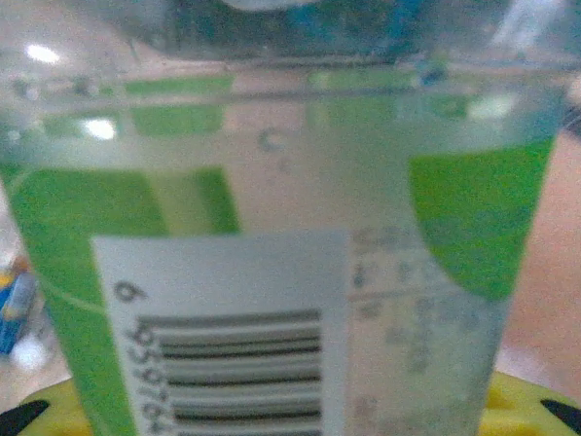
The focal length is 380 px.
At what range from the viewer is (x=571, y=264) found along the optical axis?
1.018ft

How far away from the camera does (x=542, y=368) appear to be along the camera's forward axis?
0.311 meters

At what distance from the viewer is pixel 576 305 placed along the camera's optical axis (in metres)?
0.308

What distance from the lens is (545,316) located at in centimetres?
32.9

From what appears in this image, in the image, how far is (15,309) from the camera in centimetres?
35.4

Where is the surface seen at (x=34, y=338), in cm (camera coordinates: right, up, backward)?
(-23.7, -11.1, -34.6)

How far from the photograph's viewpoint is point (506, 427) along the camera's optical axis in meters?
0.055

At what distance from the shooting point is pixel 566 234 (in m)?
0.308

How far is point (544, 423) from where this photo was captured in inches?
2.20

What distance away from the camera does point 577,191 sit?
0.289m
